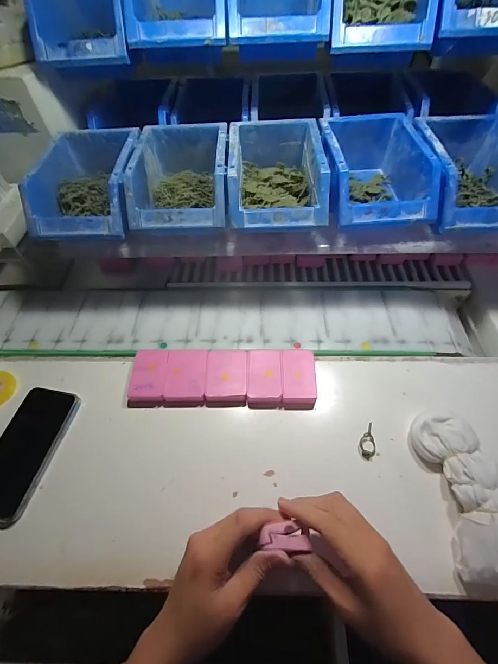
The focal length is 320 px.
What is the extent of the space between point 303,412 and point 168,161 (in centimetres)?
43.9

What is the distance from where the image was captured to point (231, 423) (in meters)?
0.397

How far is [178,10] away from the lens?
0.481m

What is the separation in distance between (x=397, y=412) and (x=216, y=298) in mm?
301

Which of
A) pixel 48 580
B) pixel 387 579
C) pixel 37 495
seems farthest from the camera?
pixel 37 495

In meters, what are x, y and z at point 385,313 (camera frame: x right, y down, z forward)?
(0.204, -0.027, 0.473)

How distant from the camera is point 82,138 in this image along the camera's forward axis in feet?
1.497

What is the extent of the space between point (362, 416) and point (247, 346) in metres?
0.176

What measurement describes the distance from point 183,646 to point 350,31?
65.3 centimetres

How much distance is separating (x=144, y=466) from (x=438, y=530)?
1.068 feet

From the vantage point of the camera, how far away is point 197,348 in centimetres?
44.5

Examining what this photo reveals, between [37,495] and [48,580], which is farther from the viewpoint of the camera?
[37,495]

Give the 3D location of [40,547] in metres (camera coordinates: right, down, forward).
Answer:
(-0.218, 0.225, 0.332)

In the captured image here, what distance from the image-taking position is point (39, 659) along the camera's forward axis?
37.8 cm

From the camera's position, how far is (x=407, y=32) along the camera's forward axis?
15.40 inches

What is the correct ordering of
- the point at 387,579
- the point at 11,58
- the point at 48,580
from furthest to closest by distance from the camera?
the point at 11,58 > the point at 48,580 > the point at 387,579

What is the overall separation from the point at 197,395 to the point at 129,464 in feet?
0.361

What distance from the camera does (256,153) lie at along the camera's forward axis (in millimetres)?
480

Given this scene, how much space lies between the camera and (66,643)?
1.275ft

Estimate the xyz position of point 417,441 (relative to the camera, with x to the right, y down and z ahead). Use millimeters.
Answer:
(191, 125, 359)

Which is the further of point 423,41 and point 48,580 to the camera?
point 423,41

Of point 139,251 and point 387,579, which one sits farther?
point 139,251

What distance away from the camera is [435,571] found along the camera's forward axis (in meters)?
0.308
